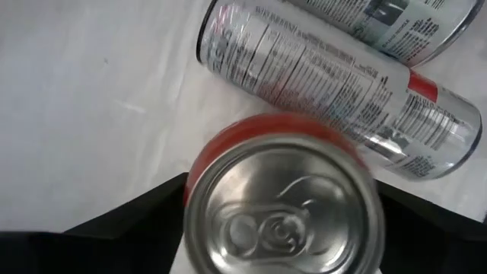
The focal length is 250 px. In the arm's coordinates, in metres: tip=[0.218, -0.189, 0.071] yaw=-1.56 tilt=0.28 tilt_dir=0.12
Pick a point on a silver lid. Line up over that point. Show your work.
Silver lid: at (281, 209)
Where the gripper would land: (268, 182)
Error right in the picture ≈ 0.001 m
Error up in the picture ≈ 0.001 m
Picture right, in the arm's axes = (cos(yaw), sin(yaw)) = (cos(-1.56), sin(-1.56)) = (0.011, -1.000)
Picture up, in the arm's axes = (-sin(yaw), cos(yaw)) = (1.000, 0.011)
Move = error right × picture right + error up × picture up = 0.001 × (0.011, -1.000) + 0.001 × (1.000, 0.011) = (0.001, -0.001) m
Target = tip + move = (0.218, -0.189) + (0.001, -0.001) = (0.219, -0.190) m
Distance to move = √(0.001² + (-0.001)²) = 0.001 m
Already lined up (within 0.02 m)? 0.001 < 0.02, so yes
